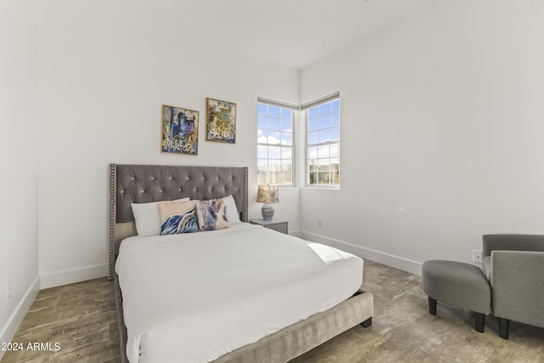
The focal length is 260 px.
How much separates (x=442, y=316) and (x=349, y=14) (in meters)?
3.18

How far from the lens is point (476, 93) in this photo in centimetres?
247

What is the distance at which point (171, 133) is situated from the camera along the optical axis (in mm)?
3303

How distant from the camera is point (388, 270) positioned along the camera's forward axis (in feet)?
10.2

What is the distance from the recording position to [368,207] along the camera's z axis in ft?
11.4

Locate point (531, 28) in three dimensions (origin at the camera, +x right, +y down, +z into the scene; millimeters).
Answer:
(2174, -1281, 2176)

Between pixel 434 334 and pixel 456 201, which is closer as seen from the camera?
pixel 434 334

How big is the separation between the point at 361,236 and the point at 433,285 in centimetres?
152

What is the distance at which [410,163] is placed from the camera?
9.87 feet

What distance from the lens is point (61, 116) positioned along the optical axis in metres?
2.68

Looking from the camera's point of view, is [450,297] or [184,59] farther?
[184,59]

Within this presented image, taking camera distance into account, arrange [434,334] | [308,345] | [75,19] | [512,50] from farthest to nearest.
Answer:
1. [75,19]
2. [512,50]
3. [434,334]
4. [308,345]

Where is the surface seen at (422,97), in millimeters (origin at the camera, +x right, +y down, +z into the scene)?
(1676, -935, 2887)

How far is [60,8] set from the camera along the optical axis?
2668 millimetres

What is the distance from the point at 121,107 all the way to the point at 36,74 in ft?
2.45

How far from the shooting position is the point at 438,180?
9.08 ft

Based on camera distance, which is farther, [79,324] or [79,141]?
[79,141]

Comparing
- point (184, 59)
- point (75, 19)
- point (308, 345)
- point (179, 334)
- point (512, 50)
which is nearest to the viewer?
point (179, 334)

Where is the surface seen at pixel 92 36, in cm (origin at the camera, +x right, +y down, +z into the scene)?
(-195, -157, 281)

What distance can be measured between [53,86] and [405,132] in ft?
12.6

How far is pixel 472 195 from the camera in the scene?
252cm

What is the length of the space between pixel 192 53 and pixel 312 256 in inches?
120

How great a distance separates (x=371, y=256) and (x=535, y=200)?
1777mm
